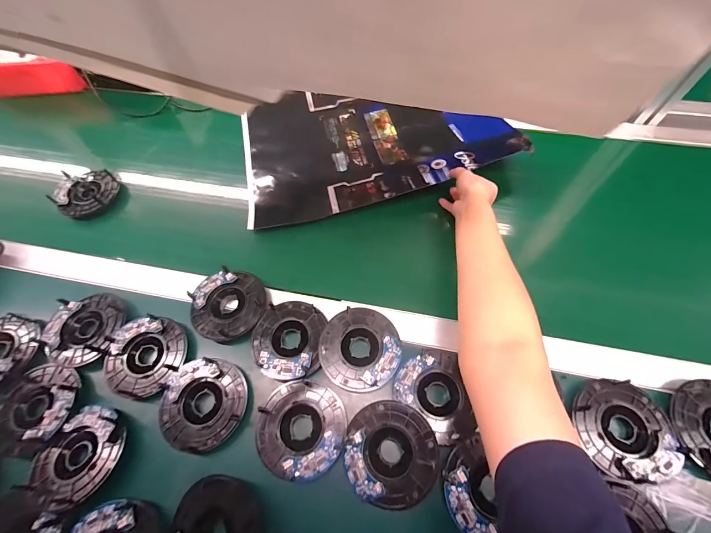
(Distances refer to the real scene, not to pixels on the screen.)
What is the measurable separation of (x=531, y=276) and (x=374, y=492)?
2.554 feet

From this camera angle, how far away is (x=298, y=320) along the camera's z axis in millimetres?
425

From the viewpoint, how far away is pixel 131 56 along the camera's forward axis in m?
0.37

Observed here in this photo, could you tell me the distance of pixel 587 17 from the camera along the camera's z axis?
0.855 feet

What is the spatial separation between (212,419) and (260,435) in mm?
62

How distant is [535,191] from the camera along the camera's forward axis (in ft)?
2.94

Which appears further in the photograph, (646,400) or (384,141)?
(384,141)

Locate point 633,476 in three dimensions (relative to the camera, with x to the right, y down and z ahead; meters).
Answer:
(0.286, 0.217, 0.327)

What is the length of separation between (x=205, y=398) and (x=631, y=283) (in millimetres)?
859

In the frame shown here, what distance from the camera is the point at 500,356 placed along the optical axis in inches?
10.51

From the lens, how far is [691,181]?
616mm

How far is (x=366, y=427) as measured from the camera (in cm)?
36.4

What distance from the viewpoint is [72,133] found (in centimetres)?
87.1

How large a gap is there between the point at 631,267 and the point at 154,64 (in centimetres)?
94.3

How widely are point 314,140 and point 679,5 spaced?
49.5 cm

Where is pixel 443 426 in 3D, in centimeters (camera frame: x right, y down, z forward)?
(9.9, 18.1, 35.9)

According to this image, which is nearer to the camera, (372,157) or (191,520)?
(191,520)

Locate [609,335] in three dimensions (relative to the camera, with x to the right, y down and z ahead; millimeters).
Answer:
(578, 158, 721)

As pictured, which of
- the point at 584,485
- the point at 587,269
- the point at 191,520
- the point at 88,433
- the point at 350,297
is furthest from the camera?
the point at 587,269

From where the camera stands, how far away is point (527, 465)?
20.7cm

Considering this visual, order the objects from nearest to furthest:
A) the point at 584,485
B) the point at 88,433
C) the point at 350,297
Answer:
the point at 584,485 → the point at 88,433 → the point at 350,297

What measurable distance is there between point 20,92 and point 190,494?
902 millimetres

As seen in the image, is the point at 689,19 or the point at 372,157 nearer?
the point at 689,19
